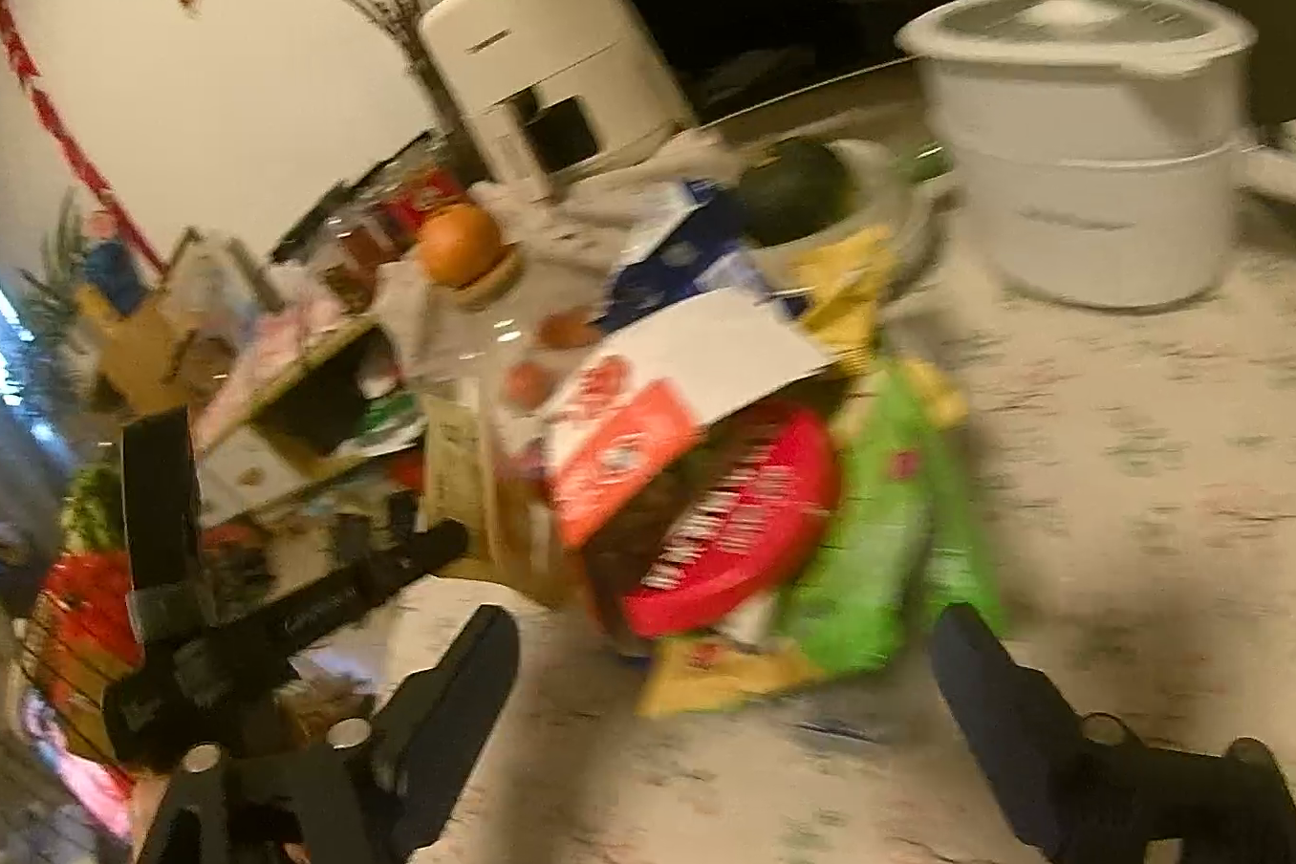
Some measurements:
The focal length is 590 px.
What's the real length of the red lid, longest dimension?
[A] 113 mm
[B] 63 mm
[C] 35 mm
[A]
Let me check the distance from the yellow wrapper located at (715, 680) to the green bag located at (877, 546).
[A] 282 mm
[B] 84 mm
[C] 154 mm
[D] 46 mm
[B]
